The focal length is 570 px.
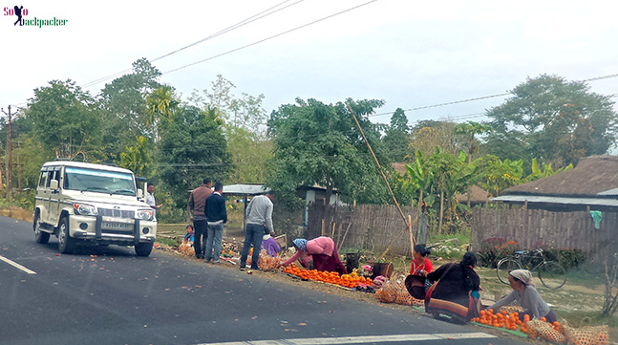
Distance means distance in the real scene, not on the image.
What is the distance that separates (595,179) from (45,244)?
22316 millimetres

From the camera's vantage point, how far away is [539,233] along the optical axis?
62.0ft

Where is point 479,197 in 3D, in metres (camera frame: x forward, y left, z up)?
(39.34, -11.76, -1.72)

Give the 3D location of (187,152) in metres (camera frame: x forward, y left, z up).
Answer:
(36.57, 7.73, 1.28)

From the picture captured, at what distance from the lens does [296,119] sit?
24.3m

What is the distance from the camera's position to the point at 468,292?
28.6ft

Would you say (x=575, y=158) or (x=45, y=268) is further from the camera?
(x=575, y=158)

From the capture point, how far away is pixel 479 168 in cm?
3400

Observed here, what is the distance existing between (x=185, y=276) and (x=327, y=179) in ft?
45.3

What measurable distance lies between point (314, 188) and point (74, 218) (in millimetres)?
15786

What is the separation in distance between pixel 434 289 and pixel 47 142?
132 feet

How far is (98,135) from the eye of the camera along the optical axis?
44.7 meters

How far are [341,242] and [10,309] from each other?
1672 centimetres

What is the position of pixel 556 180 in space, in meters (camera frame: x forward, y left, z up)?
(27.10, -11.81, -0.36)

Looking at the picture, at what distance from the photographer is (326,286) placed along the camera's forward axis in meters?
11.6

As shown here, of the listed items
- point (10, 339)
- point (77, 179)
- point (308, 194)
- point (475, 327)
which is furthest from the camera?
point (308, 194)

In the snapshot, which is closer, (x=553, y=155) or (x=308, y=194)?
(x=308, y=194)

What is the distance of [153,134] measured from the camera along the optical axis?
60.3 meters

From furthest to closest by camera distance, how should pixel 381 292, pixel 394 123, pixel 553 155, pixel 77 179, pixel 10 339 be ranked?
pixel 394 123 → pixel 553 155 → pixel 77 179 → pixel 381 292 → pixel 10 339

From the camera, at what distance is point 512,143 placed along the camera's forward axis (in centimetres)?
5030

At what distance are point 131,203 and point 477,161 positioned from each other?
18444 millimetres

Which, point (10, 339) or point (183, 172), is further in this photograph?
point (183, 172)

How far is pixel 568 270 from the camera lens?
17480 millimetres
